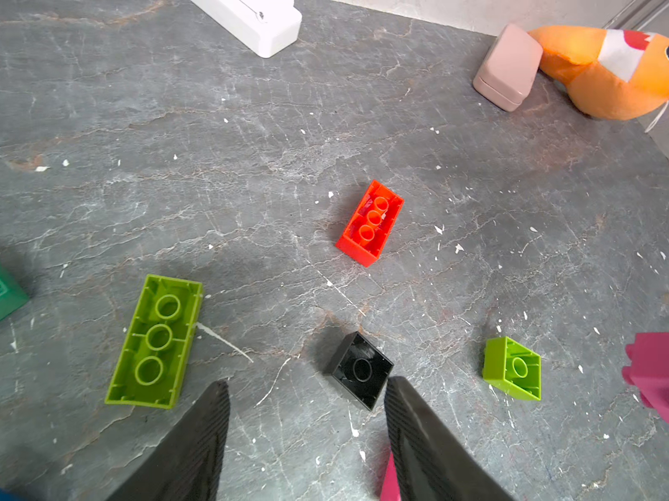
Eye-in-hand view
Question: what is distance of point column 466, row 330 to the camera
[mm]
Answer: 248

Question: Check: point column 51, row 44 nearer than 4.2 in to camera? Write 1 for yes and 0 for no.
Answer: 0

